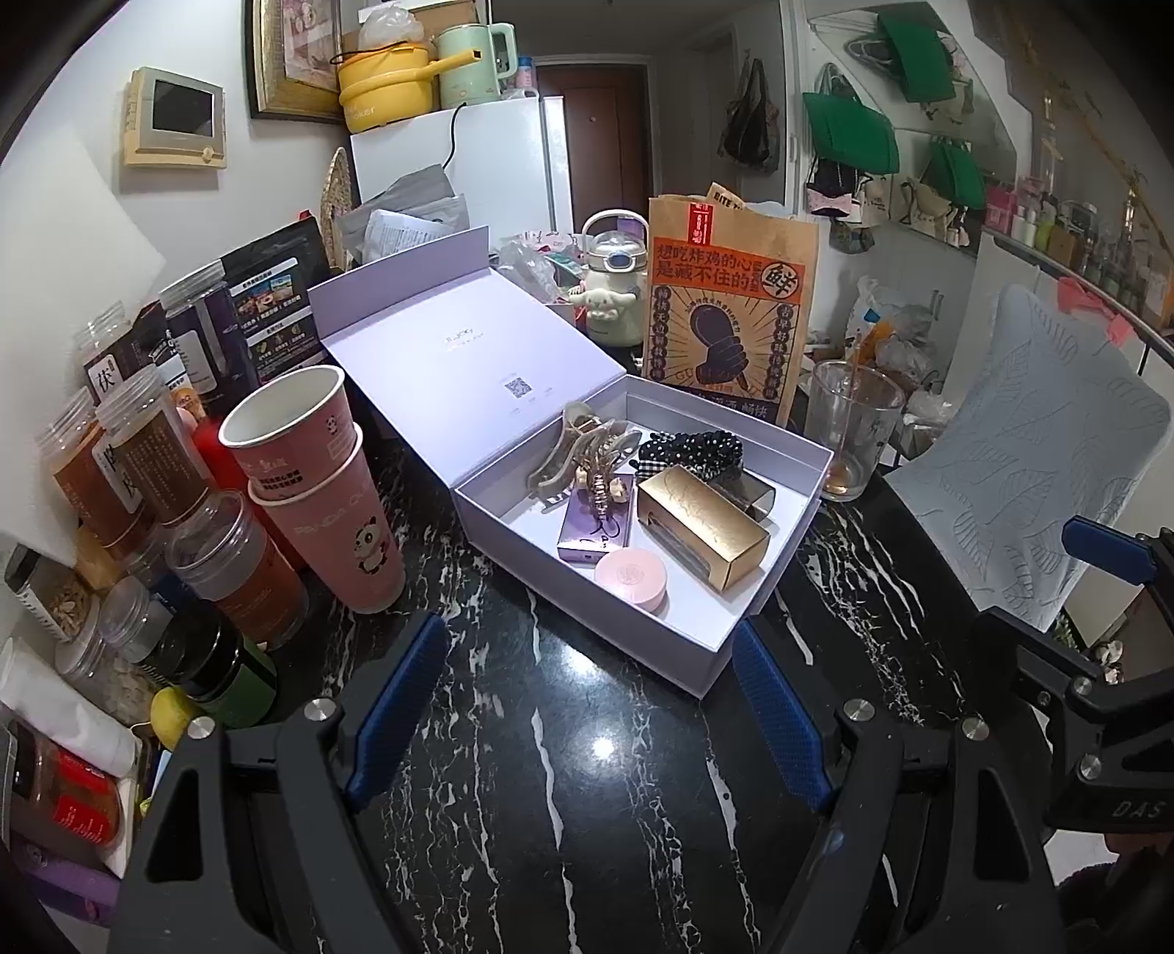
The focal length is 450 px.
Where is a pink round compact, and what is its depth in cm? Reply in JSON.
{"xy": [631, 576], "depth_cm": 30.1}
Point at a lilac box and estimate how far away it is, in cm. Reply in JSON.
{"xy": [587, 586], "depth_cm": 26.9}
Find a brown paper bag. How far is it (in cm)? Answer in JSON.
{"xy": [728, 307], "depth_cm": 36.9}
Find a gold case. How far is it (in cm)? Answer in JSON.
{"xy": [700, 525], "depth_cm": 31.1}
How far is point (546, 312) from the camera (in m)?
0.46
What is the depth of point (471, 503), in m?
0.32
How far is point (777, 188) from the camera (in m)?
1.63
